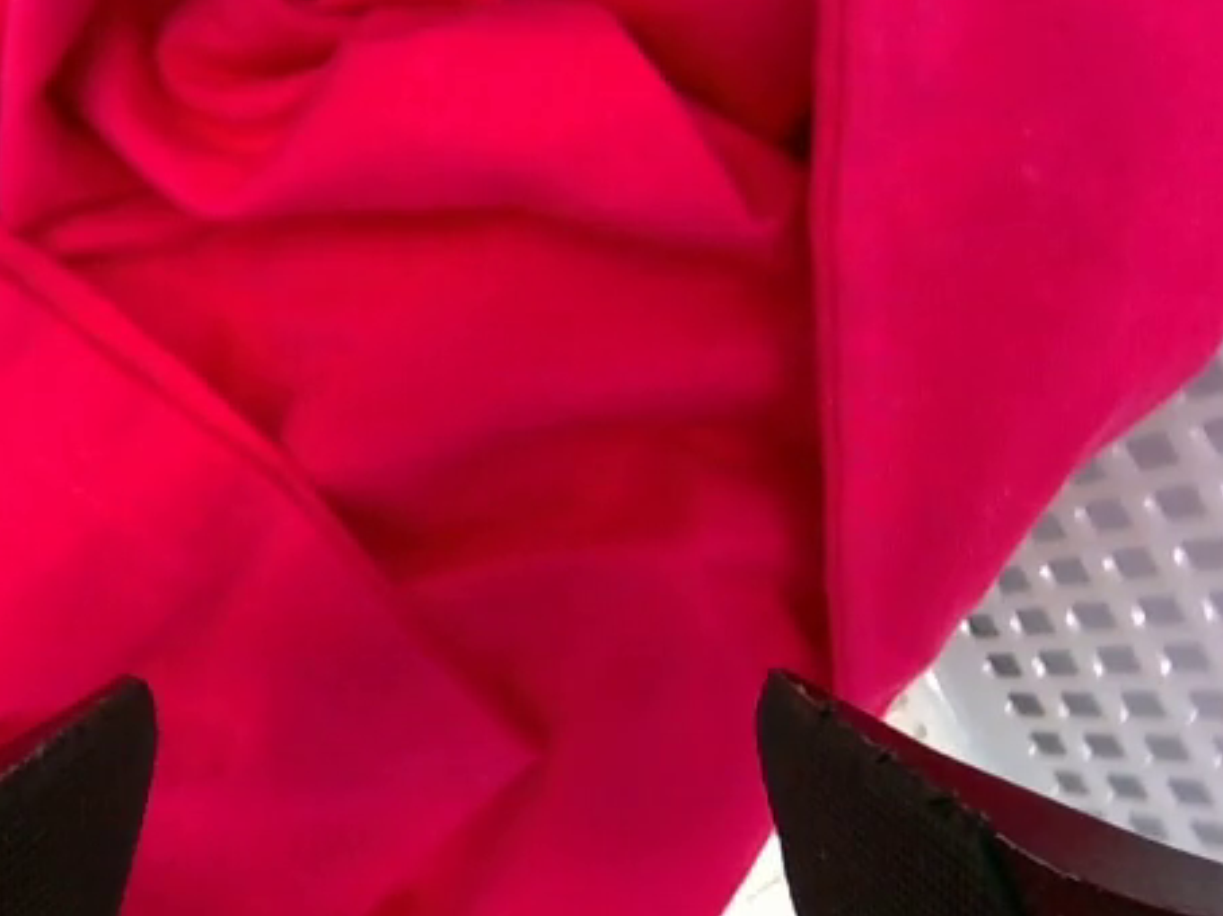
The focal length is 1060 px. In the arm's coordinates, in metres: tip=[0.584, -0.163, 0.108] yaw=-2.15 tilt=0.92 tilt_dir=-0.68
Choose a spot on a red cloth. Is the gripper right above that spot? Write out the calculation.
Red cloth: pixel (459, 324)
Going straight down, the gripper lands at: (436, 657)
Gap right in the picture ~ 0.002 m
Gap up in the picture ~ 0.054 m
Picture right, in the arm's axes = (cos(yaw), sin(yaw)) = (cos(-2.15), sin(-2.15)) = (-0.547, -0.837)
Picture up, in the arm's axes = (-sin(yaw), cos(yaw)) = (0.837, -0.547)
Move = gap right * picture right + gap up * picture up = 0.002 * (-0.547, -0.837) + 0.054 * (0.837, -0.547) = (0.044, -0.031) m
New position = tip + move = (0.584, -0.163) + (0.044, -0.031) = (0.628, -0.194) m
Distance to move = sqrt(0.044**2 + (-0.031)**2) = 0.054 m
Lined up (within 0.02 m)? 0.054 >= 0.02, so no
